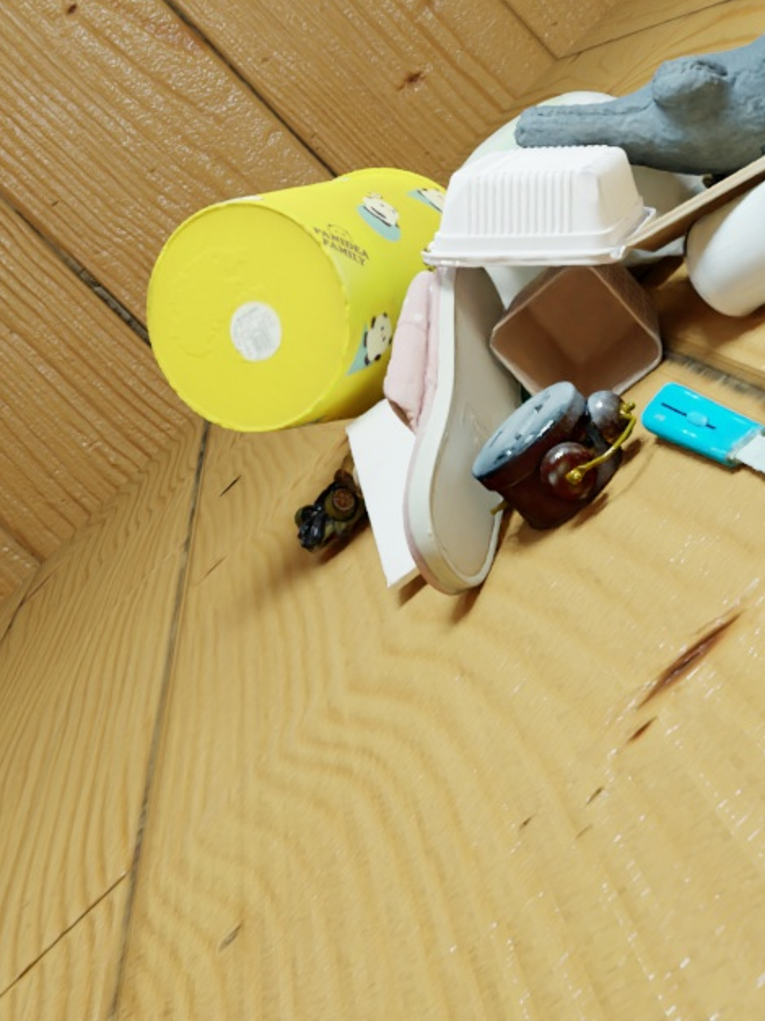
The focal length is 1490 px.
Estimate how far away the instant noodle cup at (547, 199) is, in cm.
102.4
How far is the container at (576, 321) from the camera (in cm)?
103.6
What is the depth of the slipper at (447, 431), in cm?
98.0
